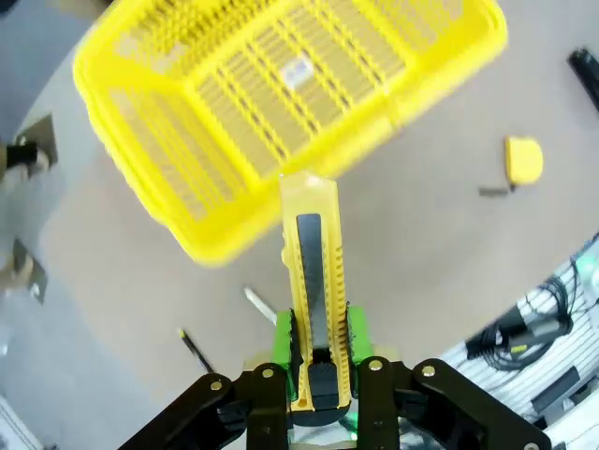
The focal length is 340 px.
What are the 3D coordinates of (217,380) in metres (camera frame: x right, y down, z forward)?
(-0.027, 0.051, 0.104)

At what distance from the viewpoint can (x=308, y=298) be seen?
133 millimetres

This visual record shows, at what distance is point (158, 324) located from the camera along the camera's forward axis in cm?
54.5

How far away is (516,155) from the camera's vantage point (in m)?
0.385

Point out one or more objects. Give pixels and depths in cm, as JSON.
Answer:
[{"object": "box cutter", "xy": [314, 280], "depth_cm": 13.0}, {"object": "basket", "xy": [282, 102], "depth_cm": 42.7}]

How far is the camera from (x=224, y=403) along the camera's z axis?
3.84 inches

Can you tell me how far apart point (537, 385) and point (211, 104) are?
93.9cm

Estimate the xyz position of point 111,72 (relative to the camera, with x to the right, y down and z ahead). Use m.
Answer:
(-0.201, -0.167, 0.300)

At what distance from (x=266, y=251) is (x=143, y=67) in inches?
11.82

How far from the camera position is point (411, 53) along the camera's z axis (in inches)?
15.01

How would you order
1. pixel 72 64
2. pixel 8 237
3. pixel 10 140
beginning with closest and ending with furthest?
pixel 72 64 < pixel 10 140 < pixel 8 237

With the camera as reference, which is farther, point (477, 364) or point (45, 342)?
point (45, 342)

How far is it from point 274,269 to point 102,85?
335mm

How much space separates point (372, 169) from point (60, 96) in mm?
1798

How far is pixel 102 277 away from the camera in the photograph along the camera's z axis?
0.542m

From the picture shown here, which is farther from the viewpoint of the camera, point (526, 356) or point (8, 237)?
point (8, 237)

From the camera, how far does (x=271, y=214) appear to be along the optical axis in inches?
10.89

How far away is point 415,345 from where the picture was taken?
0.490 metres
